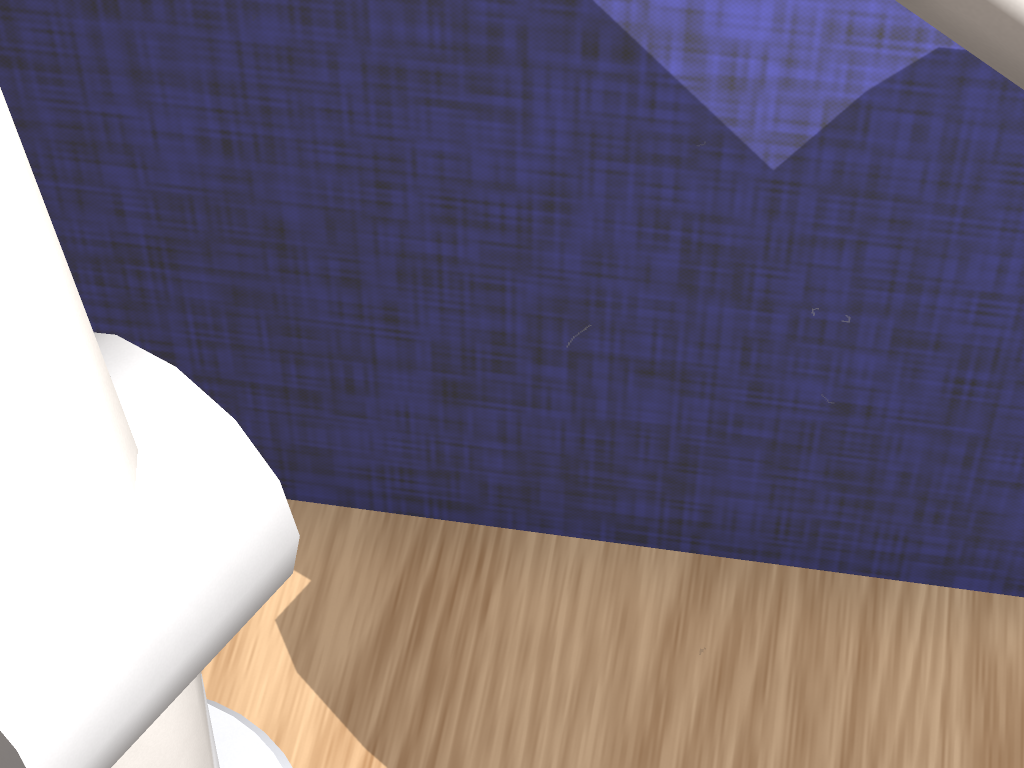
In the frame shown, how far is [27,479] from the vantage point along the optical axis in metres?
0.568

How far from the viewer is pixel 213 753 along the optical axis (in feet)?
2.367

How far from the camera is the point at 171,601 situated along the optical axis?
61.1cm

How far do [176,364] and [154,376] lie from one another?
8.89 inches

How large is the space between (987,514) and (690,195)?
195mm

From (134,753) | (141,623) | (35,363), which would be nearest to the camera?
(35,363)

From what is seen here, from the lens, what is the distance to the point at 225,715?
79.2 centimetres

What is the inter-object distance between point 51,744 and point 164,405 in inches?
4.03

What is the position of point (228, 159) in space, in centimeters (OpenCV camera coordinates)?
(-10.0, -8.0, 76.3)

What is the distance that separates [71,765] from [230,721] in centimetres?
19.7

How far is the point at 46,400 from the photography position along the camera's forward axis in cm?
56.1

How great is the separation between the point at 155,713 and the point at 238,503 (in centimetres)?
6.7

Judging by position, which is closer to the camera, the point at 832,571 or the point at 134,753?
the point at 134,753

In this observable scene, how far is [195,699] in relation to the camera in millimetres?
677

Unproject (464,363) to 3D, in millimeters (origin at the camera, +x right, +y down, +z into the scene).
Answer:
(-18, -8, 822)

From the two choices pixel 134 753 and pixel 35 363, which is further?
pixel 134 753

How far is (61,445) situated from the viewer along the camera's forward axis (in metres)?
0.571

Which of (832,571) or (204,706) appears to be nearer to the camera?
(204,706)

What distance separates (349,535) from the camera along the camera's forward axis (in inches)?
35.10

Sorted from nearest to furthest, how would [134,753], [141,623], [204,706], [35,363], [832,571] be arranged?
1. [35,363]
2. [141,623]
3. [134,753]
4. [204,706]
5. [832,571]

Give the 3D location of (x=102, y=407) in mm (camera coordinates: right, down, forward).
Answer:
(-112, 6, 587)

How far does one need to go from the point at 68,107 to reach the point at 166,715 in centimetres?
22.8

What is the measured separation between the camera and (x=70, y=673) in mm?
588
